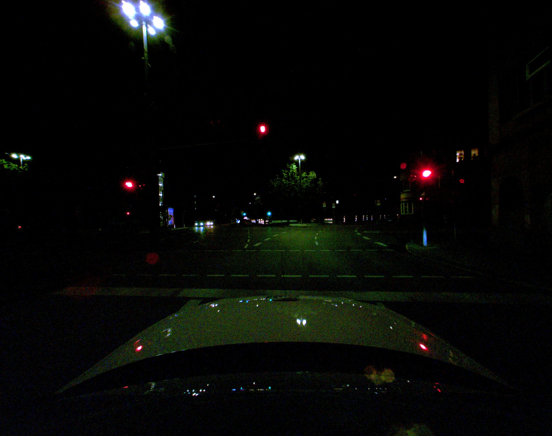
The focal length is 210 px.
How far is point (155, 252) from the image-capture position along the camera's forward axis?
9606 mm

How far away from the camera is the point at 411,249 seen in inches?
354

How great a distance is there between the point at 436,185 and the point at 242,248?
30.6 ft

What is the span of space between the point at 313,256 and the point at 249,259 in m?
2.44

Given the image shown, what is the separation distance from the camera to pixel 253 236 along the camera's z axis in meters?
17.3

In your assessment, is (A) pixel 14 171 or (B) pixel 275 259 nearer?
(B) pixel 275 259

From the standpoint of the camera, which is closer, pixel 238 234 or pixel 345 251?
pixel 345 251

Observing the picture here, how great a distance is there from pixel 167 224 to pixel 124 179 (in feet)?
114

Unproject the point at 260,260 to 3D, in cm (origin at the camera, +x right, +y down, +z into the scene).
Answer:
(-70, 155, 748)

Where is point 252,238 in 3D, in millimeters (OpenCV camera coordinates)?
(-2137, 1645, 15910)

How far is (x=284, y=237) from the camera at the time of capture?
16.1 meters

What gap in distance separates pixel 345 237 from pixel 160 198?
7049 centimetres

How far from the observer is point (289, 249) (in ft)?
32.8

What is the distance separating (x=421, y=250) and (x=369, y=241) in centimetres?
348

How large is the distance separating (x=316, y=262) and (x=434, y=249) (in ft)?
18.3

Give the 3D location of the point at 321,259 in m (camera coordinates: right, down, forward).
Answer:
(1.51, 1.51, 7.45)

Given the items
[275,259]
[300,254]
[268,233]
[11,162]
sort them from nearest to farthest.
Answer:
1. [275,259]
2. [300,254]
3. [268,233]
4. [11,162]

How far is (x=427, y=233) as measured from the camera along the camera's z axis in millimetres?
15398

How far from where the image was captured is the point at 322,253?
8664mm

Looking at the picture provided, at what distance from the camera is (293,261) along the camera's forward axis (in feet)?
23.6

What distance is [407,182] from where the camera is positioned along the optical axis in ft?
93.4

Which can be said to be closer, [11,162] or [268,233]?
[268,233]

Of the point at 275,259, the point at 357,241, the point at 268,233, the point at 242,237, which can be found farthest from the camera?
the point at 268,233
